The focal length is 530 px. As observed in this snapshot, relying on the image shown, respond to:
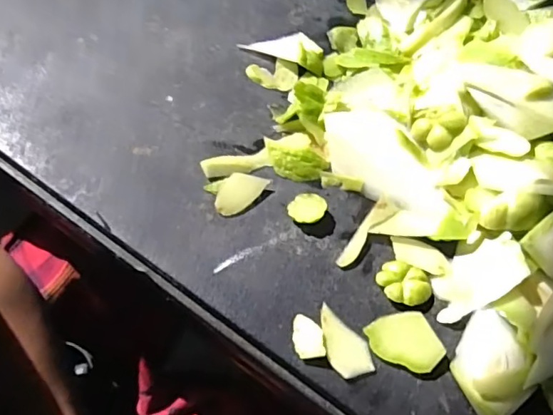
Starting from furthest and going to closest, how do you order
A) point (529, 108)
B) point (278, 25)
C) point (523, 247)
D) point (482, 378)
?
point (278, 25), point (529, 108), point (523, 247), point (482, 378)

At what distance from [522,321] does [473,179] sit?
4.60 inches

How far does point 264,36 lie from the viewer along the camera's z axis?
518mm

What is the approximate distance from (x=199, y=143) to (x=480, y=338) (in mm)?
261

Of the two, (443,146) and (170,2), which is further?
(170,2)

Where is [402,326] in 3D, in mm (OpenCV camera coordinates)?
(84, 80, 349)

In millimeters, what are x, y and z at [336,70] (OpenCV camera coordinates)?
(57, -129, 496)

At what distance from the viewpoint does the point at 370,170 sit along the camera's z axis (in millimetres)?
425

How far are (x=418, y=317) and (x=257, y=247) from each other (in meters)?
0.12

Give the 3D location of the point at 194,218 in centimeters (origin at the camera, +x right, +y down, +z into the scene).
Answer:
(-6.1, 0.8, 39.7)

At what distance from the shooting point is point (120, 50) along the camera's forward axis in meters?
0.49

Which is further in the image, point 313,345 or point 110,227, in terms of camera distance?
point 110,227

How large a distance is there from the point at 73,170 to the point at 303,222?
0.18 meters

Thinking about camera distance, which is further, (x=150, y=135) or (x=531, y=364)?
(x=150, y=135)

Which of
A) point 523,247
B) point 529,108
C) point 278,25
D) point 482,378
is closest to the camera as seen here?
point 482,378

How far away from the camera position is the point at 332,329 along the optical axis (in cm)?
34.8

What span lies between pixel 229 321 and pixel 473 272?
0.591 ft

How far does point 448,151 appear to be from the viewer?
1.373 feet

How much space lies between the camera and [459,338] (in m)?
0.35

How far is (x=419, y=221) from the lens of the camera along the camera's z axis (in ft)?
1.31

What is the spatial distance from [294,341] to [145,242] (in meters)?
0.13

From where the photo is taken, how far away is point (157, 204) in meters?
0.40

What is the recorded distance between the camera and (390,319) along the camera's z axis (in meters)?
0.35
